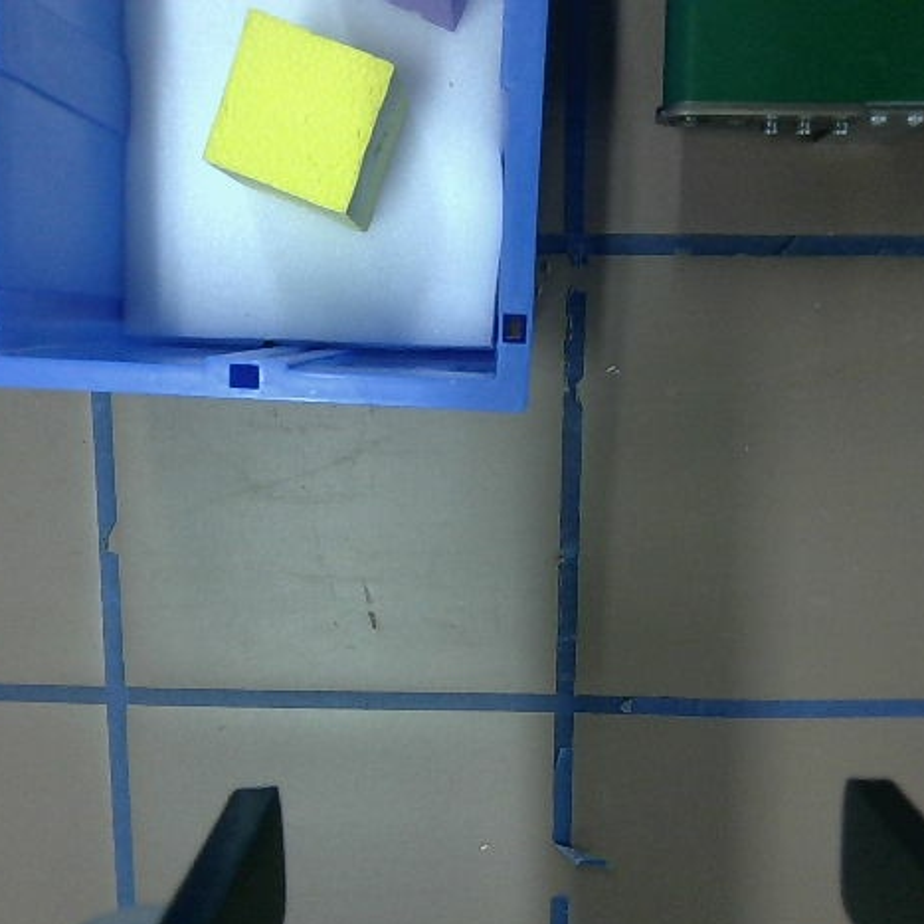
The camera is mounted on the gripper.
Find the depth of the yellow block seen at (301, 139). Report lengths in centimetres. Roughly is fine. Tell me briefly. Around 36 centimetres.
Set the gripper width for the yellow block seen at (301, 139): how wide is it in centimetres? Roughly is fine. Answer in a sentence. I'd say 6 centimetres.
